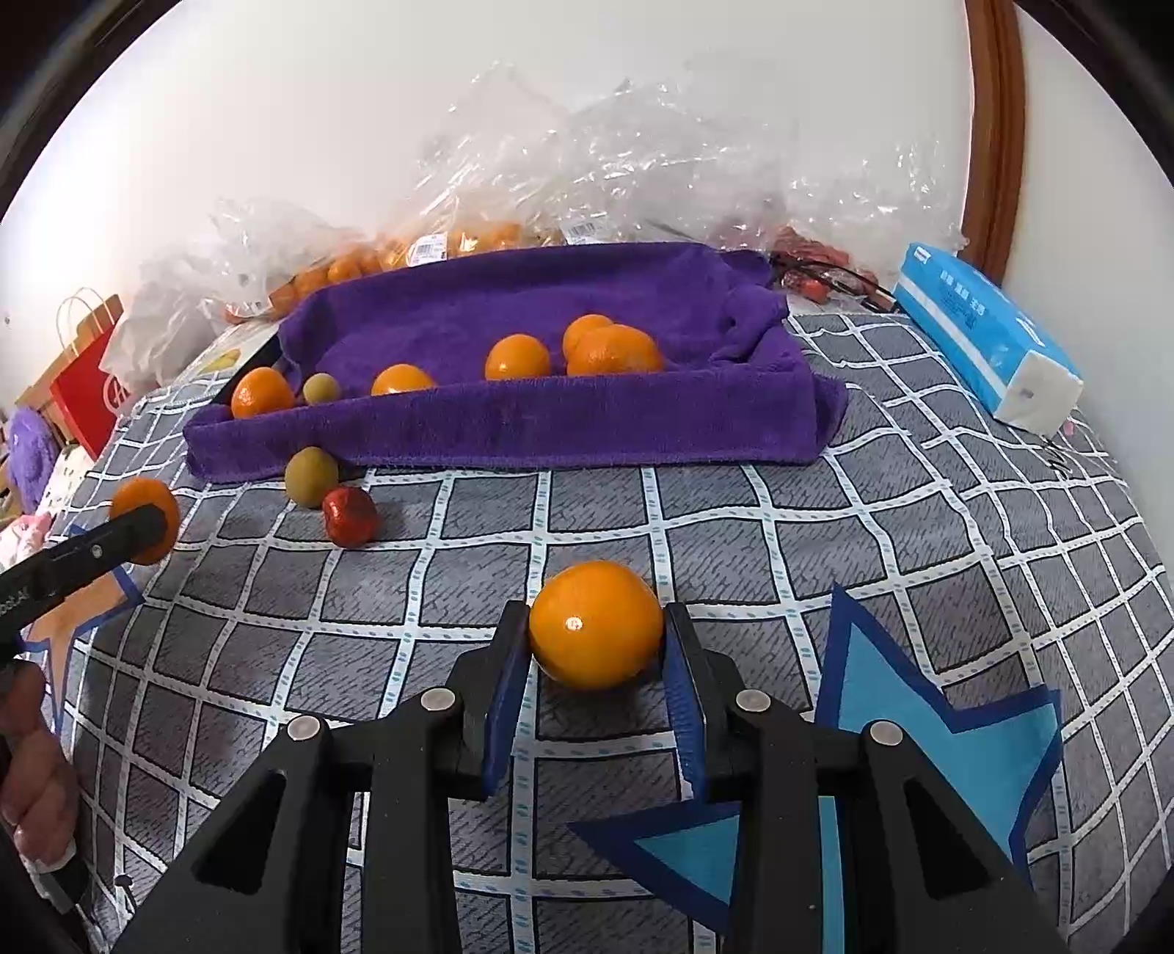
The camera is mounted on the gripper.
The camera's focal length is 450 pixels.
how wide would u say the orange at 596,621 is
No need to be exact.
33 mm

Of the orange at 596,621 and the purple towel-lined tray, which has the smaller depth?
The orange

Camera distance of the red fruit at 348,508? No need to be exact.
154 mm

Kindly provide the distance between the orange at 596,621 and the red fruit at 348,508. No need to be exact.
111 mm

